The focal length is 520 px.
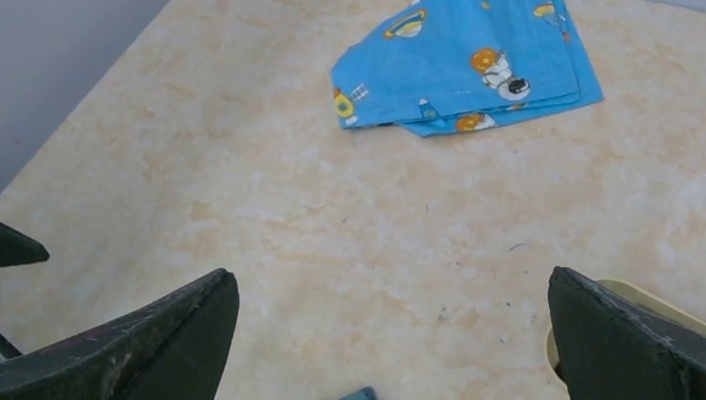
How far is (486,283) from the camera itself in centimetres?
49.0

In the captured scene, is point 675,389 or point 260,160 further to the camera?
point 260,160

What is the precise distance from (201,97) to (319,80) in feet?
0.578

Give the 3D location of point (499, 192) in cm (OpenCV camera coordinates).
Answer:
(15.2, -0.8, 52.9)

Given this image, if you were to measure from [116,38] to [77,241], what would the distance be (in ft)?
1.210

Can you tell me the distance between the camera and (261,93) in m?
0.709

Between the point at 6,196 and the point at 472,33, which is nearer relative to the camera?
the point at 472,33

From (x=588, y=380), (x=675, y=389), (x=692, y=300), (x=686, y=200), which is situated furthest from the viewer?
(x=686, y=200)

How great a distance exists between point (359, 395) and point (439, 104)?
323mm

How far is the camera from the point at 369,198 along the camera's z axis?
0.578 m

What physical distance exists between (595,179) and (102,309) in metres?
0.566

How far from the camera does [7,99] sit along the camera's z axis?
0.800 m

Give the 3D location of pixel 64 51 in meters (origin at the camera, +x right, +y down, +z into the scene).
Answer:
(-0.432, -0.224, 0.833)

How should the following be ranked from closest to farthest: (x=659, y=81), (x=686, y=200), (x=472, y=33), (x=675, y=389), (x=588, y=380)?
(x=675, y=389)
(x=588, y=380)
(x=686, y=200)
(x=659, y=81)
(x=472, y=33)

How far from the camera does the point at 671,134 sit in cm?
49.4

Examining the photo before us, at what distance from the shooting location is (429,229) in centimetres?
53.7

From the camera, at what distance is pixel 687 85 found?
20.15 inches

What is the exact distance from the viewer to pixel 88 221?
706 millimetres

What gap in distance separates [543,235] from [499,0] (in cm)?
30.3

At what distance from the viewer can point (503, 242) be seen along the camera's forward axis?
0.503m

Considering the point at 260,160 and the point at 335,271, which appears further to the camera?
the point at 260,160

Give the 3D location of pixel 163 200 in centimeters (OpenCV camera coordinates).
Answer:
(-23.4, 0.0, 68.0)

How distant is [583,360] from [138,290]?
0.596m
